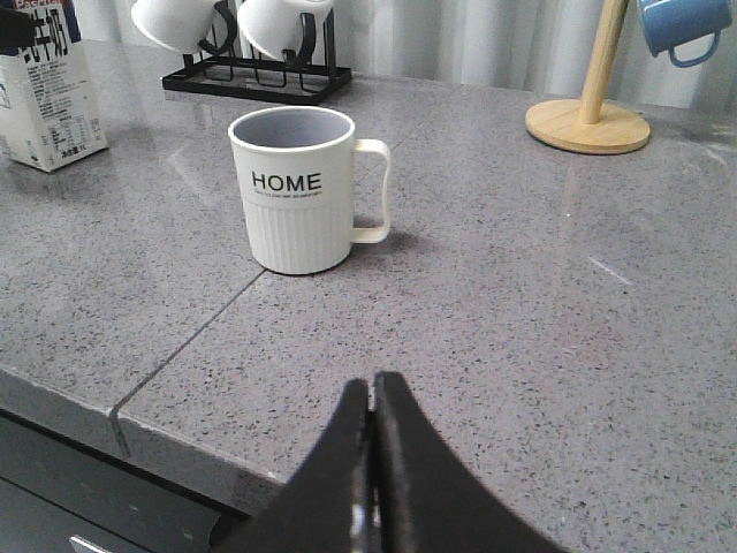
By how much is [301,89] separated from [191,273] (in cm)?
41.4

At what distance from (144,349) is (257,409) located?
0.288 ft

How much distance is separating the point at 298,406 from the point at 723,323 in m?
0.266

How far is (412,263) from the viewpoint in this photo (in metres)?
0.413

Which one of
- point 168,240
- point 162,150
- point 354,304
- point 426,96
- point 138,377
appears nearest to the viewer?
point 138,377

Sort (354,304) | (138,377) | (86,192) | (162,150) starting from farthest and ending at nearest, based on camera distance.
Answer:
1. (162,150)
2. (86,192)
3. (354,304)
4. (138,377)

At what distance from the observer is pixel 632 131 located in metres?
0.590

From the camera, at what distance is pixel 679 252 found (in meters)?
0.422

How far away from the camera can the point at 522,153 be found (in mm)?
575

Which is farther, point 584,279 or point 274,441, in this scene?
point 584,279

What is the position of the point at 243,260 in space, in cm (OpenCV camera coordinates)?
(-8.9, -0.2, 41.7)

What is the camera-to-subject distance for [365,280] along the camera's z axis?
0.395m

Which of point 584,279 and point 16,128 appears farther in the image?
point 16,128

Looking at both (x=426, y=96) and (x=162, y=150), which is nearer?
(x=162, y=150)

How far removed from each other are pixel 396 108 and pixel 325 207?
362mm

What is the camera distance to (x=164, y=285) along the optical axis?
394 mm

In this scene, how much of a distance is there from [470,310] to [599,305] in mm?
84

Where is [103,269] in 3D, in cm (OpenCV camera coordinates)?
(-18.8, 0.4, 41.0)

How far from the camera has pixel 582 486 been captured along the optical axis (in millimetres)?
262

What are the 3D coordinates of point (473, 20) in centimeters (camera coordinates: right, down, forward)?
(14.3, -32.0, 75.1)

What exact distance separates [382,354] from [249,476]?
0.335 ft

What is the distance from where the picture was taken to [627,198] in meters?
0.494

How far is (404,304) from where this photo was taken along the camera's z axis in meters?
0.373
